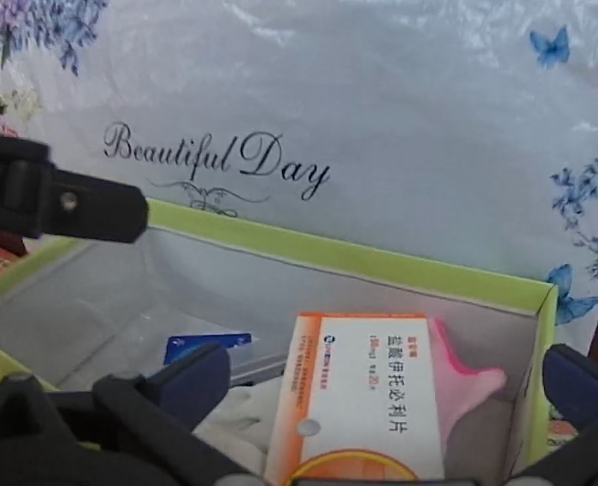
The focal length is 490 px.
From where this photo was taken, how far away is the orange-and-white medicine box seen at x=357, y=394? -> That's 7.7 in.
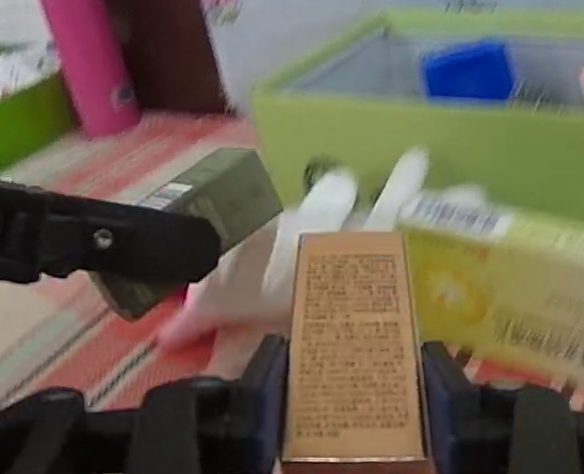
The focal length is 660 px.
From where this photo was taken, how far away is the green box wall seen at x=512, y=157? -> That's 11.4 in.
